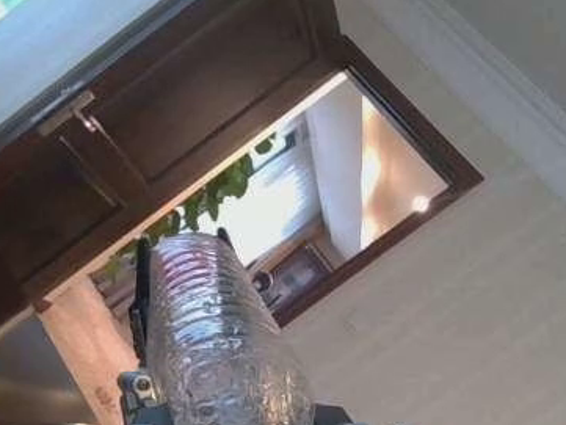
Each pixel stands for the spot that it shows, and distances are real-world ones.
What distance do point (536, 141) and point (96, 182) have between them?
5.870ft

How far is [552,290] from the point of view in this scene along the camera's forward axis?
2468 millimetres

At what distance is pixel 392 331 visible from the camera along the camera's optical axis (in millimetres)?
2471

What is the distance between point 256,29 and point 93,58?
646mm

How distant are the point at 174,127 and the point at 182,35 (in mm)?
405

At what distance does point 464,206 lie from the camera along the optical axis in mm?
2636

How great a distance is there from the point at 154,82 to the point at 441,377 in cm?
156.1

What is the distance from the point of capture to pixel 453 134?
9.077ft

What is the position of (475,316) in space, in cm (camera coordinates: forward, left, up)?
(246.9, -74.2, -40.6)

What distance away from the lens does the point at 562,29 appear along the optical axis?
2378mm

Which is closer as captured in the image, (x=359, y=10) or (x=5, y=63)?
(x=5, y=63)

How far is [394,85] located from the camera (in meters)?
2.857

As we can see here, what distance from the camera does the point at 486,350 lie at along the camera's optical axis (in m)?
2.411

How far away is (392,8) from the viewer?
9.825 ft

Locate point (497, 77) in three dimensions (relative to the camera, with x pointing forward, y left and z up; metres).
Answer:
(2.776, -0.886, 0.554)

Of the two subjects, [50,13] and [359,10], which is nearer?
[50,13]

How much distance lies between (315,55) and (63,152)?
1164 millimetres

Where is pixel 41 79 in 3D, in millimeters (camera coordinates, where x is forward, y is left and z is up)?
(2206, 874, 484)

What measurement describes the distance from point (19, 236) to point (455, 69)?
1980 mm

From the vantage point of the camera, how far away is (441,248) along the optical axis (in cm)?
258.0
